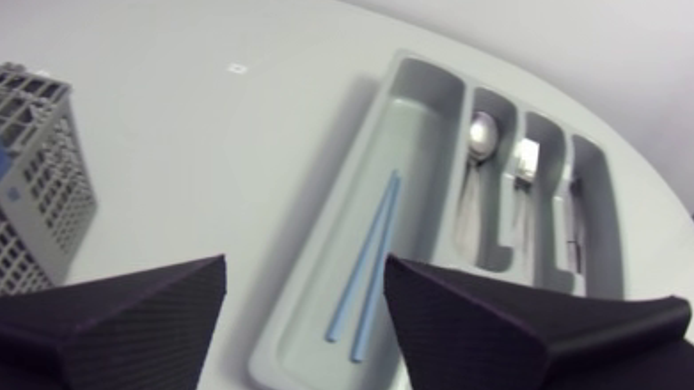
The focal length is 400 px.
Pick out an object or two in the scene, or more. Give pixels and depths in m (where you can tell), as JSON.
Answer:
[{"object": "silver spoon", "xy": [478, 137]}, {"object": "organizer", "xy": [419, 128], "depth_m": 0.430}]

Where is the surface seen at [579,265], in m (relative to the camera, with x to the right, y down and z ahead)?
(0.234, 0.074, 0.354)

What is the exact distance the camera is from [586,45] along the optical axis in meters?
0.562

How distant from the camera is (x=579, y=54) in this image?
57.7cm

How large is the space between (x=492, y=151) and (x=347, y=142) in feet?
0.523

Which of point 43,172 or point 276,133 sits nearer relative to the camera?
point 43,172

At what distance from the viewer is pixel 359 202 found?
34.5 cm

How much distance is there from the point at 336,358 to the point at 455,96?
0.297 m

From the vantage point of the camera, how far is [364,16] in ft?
1.892

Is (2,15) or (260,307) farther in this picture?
(2,15)

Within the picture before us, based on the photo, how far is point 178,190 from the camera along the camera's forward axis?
12.05 inches

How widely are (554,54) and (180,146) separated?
1.959 ft

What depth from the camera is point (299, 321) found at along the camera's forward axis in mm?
263

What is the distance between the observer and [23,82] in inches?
6.99

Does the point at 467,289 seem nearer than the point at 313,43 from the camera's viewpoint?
Yes

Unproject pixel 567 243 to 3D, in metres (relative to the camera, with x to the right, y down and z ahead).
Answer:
(0.223, 0.053, 0.365)

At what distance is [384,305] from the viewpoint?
289 mm

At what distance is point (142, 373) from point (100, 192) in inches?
10.81
